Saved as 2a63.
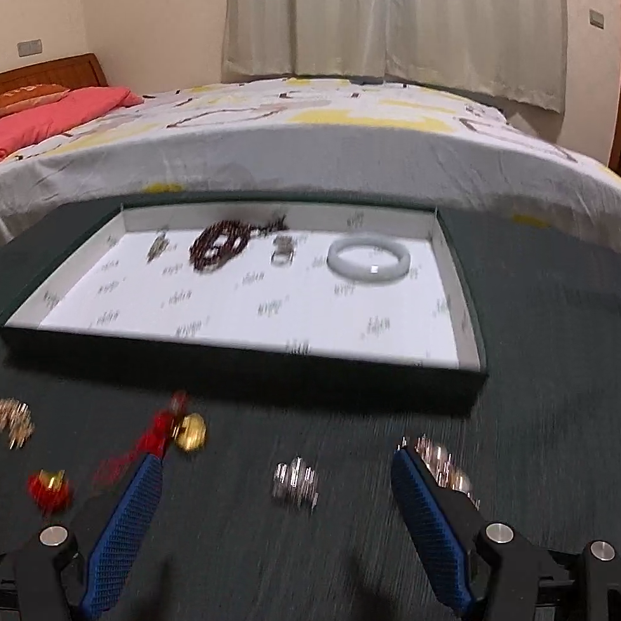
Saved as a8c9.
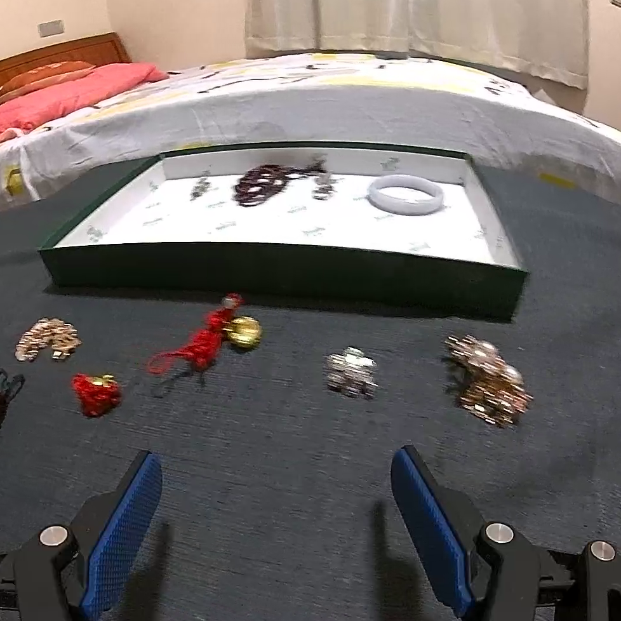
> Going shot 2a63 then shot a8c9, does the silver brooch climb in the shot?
yes
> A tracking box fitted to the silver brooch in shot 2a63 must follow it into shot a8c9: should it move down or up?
up
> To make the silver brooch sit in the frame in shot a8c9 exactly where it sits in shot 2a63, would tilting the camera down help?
no
